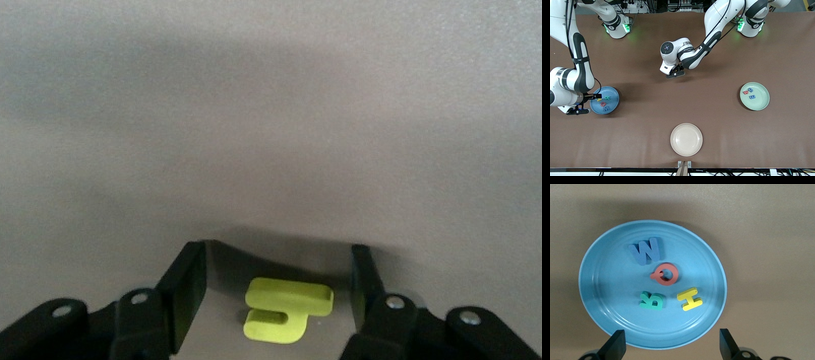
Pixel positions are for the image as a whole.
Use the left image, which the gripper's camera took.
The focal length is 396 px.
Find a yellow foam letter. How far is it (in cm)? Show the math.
Location: (287, 308)
Edges: (284, 343), (291, 281)
Size in pixels = √((291 - 284)² + (343 - 281)²) = 62 px
Physical size ≈ 2.4 cm
Distance from the camera = focal length × physical size / size in pixels = 396 × 2.4 / 62 = 15.3 cm
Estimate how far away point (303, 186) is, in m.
0.146
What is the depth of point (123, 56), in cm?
14.1
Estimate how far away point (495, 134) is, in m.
0.136
